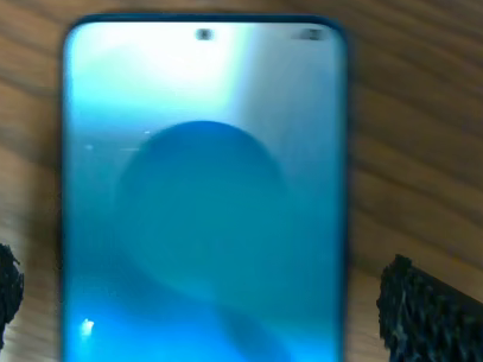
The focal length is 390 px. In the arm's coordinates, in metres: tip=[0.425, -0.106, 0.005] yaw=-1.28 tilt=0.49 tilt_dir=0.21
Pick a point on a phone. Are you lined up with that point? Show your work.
Phone: at (204, 99)
Where the gripper would land: (194, 278)
Offset right in the image ≈ 0.002 m
Offset up in the image ≈ 0.046 m
Image right, in the arm's axes = (cos(yaw), sin(yaw)) = (cos(-1.28), sin(-1.28)) = (0.287, -0.958)
Image up, in the arm's axes = (-sin(yaw), cos(yaw)) = (0.958, 0.287)
Move = offset right * image right + offset up * image up = 0.002 * (0.287, -0.958) + 0.046 * (0.958, 0.287) = (0.045, 0.011) m
New position = tip + move = (0.425, -0.106) + (0.045, 0.011) = (0.470, -0.095) m
Length of the move = sqrt(0.045^2 + 0.011^2) = 0.046 m
Lined up (within 0.02 m)? 0.046 >= 0.02, so no
